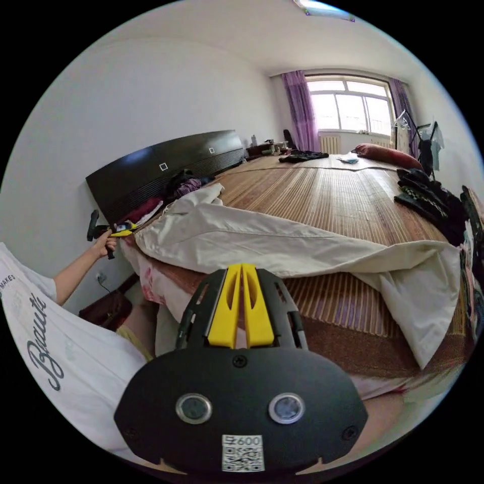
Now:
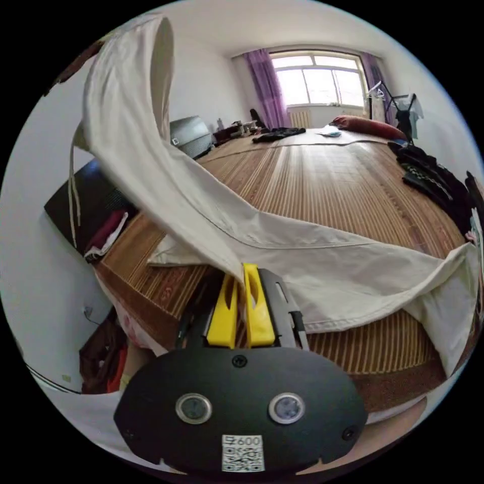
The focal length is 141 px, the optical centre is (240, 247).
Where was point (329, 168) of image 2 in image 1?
[333, 187]
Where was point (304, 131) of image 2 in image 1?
[327, 156]
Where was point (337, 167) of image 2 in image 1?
[340, 187]
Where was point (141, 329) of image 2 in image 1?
[160, 277]
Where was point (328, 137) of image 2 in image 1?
[346, 163]
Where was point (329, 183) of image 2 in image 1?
[328, 198]
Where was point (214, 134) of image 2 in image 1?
[247, 149]
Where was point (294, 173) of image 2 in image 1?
[303, 189]
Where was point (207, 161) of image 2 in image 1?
[236, 172]
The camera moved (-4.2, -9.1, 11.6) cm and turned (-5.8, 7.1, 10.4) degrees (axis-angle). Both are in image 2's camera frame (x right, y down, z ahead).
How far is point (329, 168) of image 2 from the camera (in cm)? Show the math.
Match in image 1: (333, 187)
Lens distortion: too large to triangulate
Depth: about 42.3 cm
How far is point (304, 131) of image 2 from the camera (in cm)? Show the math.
Match in image 1: (327, 156)
Lens distortion: too large to triangulate
Depth: about 103.9 cm
